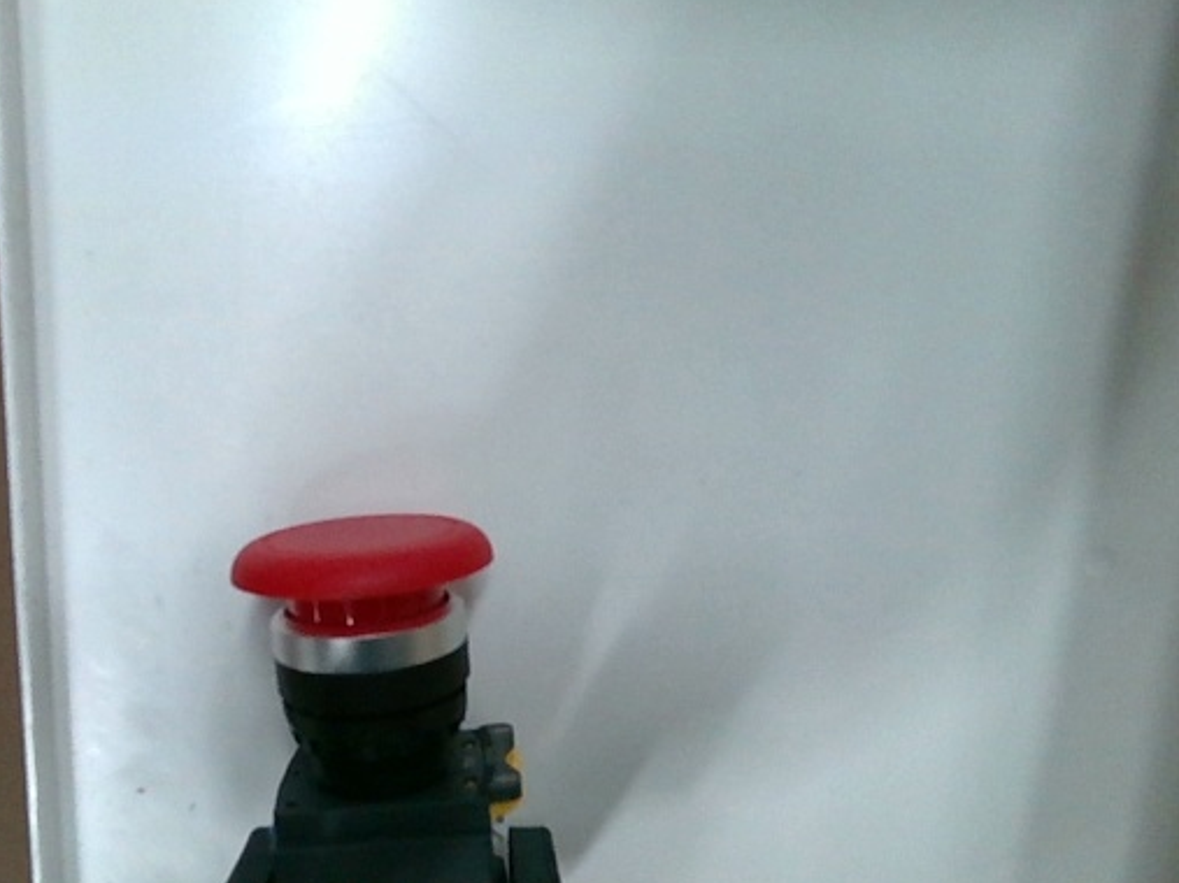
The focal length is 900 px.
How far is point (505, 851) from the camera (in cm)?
14.6
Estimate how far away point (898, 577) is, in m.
0.199
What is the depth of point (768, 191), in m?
0.181
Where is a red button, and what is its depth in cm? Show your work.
Position in the image: (361, 563)
Edge pixels: (241, 586), (487, 563)
Size in pixels = √((487 - 241)² + (586 - 563)²) = 247 px
True size ≈ 3.8 cm
Distance = focal length × true size / size in pixels = 900 × 3.8 / 247 = 13.8 cm
